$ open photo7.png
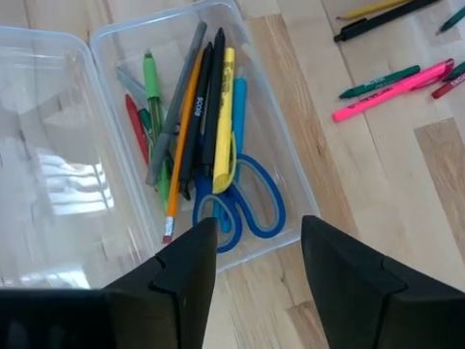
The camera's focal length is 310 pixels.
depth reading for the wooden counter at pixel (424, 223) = 0.29 m
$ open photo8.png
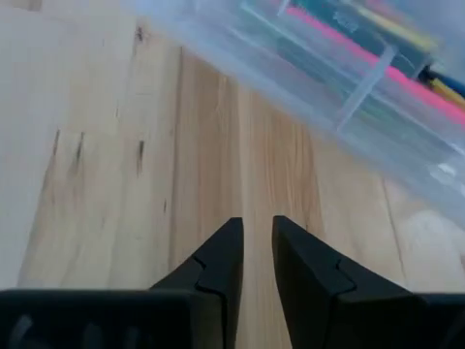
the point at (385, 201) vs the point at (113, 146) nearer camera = the point at (113, 146)
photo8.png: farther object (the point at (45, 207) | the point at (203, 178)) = the point at (203, 178)
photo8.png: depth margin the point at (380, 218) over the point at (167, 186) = 0.03 m
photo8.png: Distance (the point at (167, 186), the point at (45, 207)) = 0.05 m
